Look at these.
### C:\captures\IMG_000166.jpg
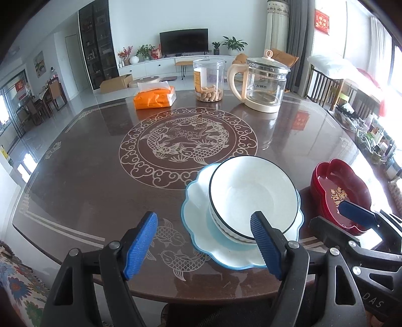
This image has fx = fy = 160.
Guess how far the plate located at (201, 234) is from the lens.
7.2 inches
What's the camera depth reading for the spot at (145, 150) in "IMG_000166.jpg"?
14.2 inches
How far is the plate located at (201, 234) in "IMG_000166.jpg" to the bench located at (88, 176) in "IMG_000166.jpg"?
12.6 inches
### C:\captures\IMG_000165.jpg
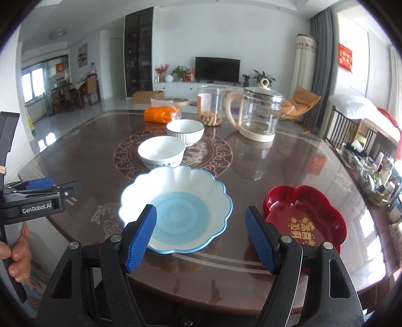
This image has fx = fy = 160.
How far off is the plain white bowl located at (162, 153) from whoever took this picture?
15.3 inches
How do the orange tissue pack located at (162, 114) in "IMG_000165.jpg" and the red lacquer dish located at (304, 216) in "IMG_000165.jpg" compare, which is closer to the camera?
The red lacquer dish
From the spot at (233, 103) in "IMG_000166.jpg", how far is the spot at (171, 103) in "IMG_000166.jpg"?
8.9 inches
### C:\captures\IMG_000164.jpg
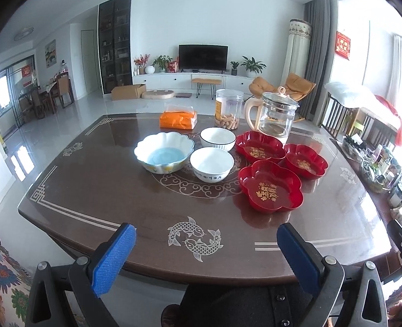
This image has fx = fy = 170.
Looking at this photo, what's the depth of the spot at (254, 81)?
83.3 inches
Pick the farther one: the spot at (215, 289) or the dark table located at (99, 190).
The dark table located at (99, 190)
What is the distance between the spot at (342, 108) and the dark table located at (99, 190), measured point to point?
101.8 inches
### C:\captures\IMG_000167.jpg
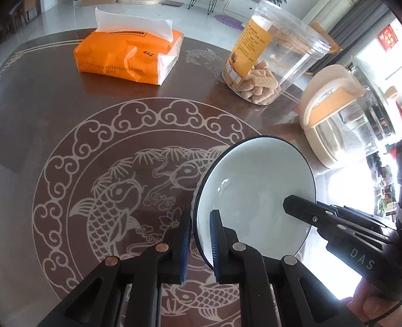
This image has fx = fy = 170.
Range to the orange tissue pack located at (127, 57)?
6.6 inches
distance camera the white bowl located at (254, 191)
5.7 inches
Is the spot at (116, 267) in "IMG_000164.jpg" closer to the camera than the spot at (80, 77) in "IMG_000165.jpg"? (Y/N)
Y
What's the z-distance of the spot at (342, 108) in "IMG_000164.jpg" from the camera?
61.3 inches
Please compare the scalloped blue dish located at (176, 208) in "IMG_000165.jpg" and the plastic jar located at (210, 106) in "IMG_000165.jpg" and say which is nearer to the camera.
The scalloped blue dish
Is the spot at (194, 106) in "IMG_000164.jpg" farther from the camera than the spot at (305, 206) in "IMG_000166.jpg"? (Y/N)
Y
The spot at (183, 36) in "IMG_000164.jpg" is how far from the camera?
94.4 inches
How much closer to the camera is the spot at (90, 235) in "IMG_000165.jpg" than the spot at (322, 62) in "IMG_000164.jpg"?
57.3 inches
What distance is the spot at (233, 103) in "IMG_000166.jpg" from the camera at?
20.4 inches
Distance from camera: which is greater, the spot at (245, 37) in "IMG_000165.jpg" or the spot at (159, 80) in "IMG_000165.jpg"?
The spot at (159, 80) in "IMG_000165.jpg"
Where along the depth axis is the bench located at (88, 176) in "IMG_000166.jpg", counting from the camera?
12.2 inches
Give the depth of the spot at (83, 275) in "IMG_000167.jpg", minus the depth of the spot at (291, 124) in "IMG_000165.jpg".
-82.5 inches
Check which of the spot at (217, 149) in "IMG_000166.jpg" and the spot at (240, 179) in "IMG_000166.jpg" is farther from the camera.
The spot at (217, 149) in "IMG_000166.jpg"
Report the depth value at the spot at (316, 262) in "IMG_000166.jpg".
2.4 inches
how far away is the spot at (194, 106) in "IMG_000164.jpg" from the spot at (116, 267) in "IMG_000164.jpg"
98.8 inches
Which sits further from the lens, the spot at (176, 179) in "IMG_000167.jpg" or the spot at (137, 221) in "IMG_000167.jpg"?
The spot at (176, 179) in "IMG_000167.jpg"
